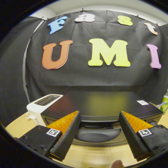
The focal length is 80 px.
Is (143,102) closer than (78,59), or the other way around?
(143,102)

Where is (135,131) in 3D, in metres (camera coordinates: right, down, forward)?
(0.060, 0.069, 0.060)

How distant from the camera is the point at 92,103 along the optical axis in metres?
0.227

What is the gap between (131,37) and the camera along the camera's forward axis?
511 millimetres

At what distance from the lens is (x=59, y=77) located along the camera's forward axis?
2.005 ft

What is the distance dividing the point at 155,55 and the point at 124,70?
40.9cm

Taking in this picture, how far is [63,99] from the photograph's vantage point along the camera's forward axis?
0.260 m

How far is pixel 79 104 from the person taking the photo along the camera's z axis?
0.742 feet

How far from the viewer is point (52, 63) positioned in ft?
2.023

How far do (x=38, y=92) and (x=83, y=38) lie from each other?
73.0 cm

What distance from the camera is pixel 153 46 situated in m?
0.430

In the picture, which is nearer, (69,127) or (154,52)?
(69,127)

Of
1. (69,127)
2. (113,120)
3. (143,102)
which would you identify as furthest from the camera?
(143,102)

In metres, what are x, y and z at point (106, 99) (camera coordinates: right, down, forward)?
(0.073, 0.062, 0.246)

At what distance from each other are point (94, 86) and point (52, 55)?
1.622 feet

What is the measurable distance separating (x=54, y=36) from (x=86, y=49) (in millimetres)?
427

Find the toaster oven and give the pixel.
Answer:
(101, 105)

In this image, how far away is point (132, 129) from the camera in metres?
0.066
